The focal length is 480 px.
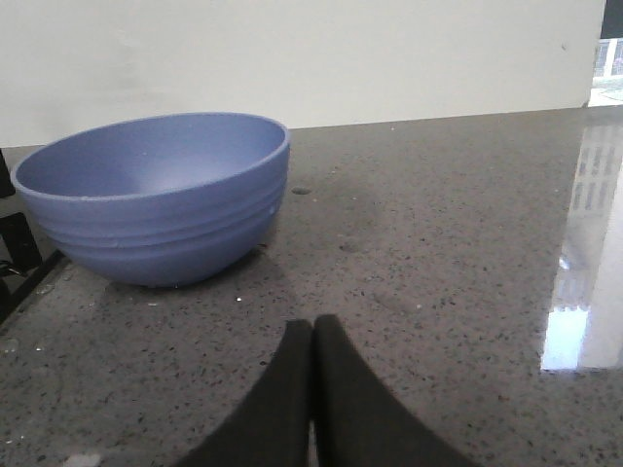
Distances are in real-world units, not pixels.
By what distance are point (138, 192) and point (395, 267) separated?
18.0cm

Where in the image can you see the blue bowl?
(155,194)

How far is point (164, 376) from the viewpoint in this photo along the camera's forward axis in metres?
0.211

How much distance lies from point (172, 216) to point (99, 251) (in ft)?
0.147

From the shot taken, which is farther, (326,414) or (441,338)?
(441,338)

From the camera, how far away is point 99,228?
0.214 meters

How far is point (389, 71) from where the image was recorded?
0.551 m

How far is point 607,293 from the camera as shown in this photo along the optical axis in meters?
0.244

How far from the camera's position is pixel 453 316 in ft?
0.769

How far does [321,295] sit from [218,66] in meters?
0.380

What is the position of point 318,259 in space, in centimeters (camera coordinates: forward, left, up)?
(29.0, -0.2, -2.2)

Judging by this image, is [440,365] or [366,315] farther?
[366,315]

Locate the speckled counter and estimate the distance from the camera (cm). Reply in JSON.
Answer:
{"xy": [438, 242], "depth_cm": 29.9}

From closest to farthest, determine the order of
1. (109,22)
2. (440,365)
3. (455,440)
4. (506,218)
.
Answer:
(455,440)
(440,365)
(506,218)
(109,22)

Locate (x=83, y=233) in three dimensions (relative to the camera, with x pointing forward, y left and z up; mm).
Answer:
(217, 105, -4)

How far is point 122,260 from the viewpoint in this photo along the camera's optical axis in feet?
0.741

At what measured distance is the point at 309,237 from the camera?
0.314 meters

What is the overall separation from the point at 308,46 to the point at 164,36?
158 mm

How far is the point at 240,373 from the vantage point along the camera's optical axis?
21.0cm
